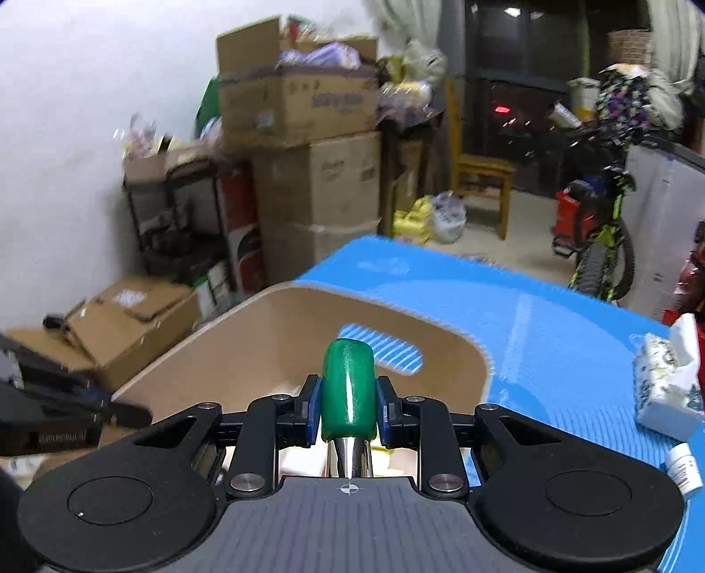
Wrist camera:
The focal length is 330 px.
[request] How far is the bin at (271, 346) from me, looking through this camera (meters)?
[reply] It's 0.314m away.
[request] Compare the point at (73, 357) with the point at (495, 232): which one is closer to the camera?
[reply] The point at (73, 357) is nearer the lens.
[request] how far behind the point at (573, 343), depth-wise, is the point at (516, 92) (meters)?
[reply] 1.953m behind.
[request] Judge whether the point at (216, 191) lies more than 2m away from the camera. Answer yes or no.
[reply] no
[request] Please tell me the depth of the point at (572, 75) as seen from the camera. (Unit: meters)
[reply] Close to 1.977m.
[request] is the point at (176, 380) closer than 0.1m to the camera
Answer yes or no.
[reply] no
